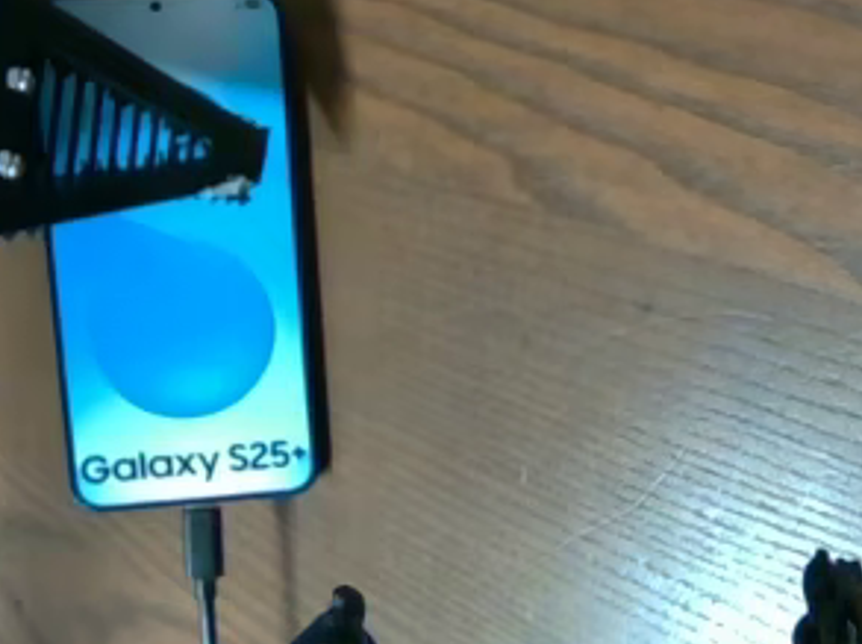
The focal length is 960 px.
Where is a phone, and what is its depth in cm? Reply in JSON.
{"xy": [186, 274], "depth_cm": 28.8}
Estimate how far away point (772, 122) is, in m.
0.22
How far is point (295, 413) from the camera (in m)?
0.30
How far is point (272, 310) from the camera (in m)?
0.29
